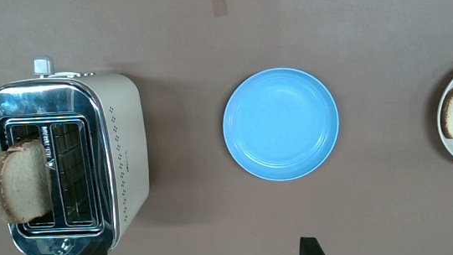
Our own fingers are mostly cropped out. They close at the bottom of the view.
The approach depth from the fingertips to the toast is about 0.230 m.
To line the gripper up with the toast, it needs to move 0.242 m left.
